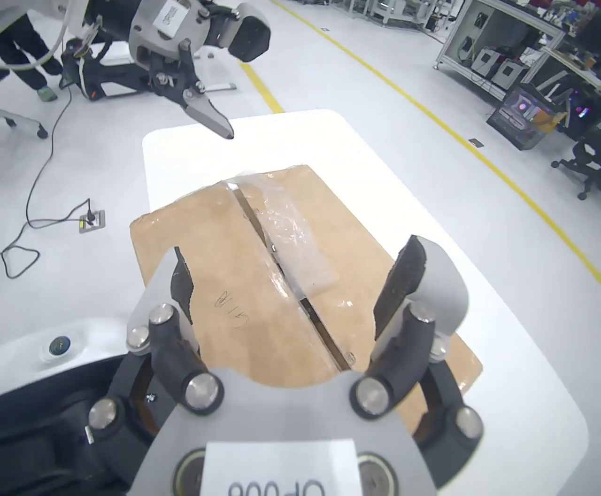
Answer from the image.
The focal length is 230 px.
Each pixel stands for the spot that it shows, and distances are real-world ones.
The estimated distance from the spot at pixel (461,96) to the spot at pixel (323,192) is 3.23 m.
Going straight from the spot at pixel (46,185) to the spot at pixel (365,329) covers 1.75 m.
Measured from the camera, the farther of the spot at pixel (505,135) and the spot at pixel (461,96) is the spot at pixel (461,96).
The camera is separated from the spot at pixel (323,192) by 0.30 m.
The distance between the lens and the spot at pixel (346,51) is 2.65 m.
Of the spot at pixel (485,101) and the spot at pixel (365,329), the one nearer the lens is the spot at pixel (365,329).
